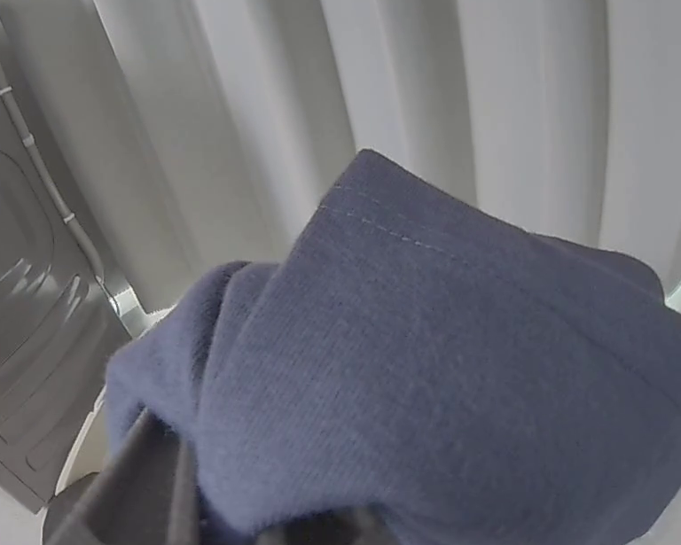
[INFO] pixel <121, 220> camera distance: 87.8 cm
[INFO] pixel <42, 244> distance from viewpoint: 66.5 cm
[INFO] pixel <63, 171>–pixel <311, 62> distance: 54.4 cm
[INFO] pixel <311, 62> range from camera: 62.9 cm
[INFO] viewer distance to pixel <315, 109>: 67.2 cm
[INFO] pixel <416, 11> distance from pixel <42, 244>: 68.7 cm
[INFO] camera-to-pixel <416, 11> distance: 54.4 cm
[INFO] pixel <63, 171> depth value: 78.0 cm
